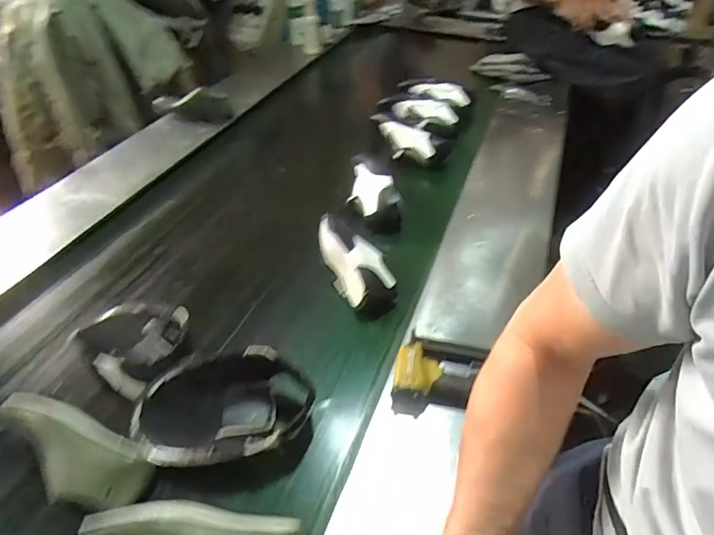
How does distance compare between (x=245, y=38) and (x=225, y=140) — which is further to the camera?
(x=245, y=38)

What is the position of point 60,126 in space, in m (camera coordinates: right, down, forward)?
(-1.226, -0.584, 1.889)

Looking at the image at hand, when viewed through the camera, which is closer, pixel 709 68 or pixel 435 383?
pixel 435 383

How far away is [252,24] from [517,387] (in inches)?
93.28

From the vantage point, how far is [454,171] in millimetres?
1442

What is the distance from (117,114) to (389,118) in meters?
1.220

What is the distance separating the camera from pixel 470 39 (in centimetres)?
243.9

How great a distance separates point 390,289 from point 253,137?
0.876 metres

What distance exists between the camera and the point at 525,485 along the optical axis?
0.385 metres

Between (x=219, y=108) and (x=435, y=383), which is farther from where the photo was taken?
(x=219, y=108)

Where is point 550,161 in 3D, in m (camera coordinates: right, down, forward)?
(0.812, -0.445, 1.914)

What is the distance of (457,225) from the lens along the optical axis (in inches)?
42.68

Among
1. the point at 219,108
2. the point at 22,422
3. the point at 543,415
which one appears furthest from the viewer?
the point at 219,108

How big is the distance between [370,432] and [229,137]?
3.506 feet

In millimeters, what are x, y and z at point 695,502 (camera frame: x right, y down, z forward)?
(190, 132, 256)

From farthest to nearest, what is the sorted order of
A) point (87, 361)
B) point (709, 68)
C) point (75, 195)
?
point (709, 68) > point (75, 195) > point (87, 361)

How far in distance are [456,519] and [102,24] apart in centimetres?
201.9

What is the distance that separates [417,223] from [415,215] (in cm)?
2.8

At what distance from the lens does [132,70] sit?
72.89 inches

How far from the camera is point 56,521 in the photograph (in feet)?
2.017

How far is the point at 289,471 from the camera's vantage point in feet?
2.314

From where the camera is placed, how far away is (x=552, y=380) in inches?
14.97

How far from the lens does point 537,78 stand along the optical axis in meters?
1.884
